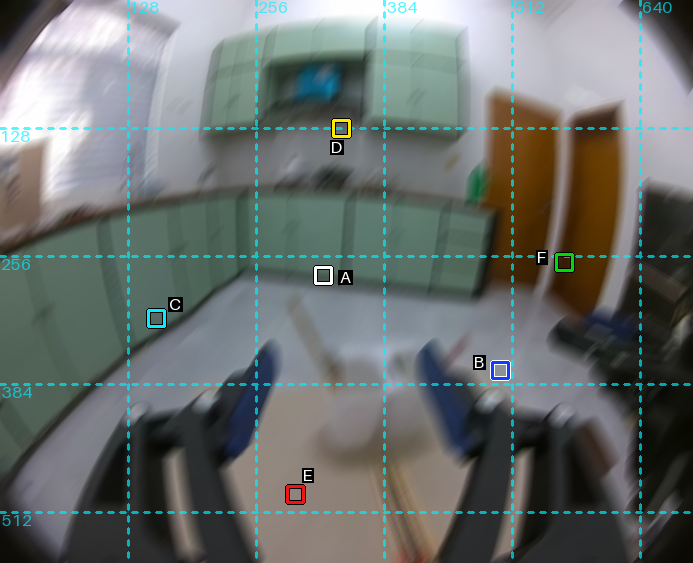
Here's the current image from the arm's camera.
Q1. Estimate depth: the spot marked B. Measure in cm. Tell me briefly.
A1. It's about 124 cm away.

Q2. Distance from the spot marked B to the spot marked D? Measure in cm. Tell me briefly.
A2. Somewhere around 239 cm.

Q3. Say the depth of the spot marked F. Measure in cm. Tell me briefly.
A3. It's 219 cm away.

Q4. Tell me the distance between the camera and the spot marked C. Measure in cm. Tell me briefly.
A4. 123 cm or so.

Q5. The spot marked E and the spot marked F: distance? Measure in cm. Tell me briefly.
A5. About 313 cm apart.

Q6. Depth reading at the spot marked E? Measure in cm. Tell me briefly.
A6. About 24 cm.

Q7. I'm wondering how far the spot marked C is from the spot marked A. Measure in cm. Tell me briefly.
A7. 137 cm

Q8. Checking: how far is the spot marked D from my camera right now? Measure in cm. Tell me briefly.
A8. Roughly 225 cm from the viewpoint.

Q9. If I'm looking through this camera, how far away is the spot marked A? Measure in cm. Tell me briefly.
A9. I'd say 223 cm.

